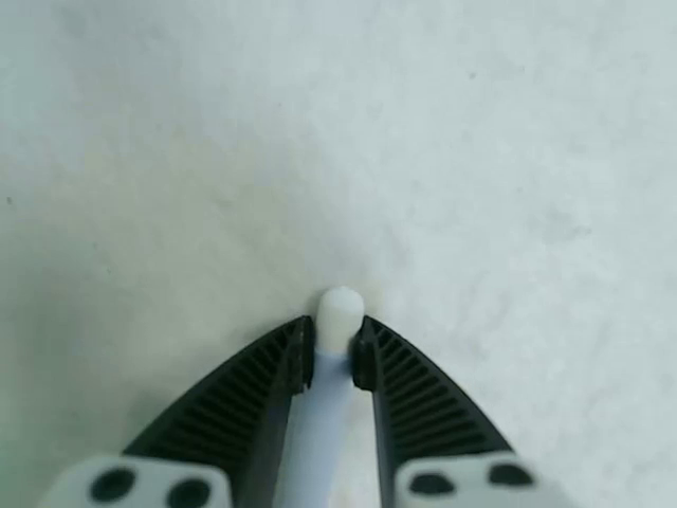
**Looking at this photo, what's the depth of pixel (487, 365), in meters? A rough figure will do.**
0.14 m.

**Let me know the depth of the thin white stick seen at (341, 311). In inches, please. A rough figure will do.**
5 in.

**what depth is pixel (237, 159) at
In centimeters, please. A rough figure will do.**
13 cm.

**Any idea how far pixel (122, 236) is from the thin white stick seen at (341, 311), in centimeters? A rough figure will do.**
7 cm.

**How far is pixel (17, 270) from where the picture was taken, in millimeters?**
141 mm.

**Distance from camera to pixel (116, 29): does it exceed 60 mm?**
Yep.

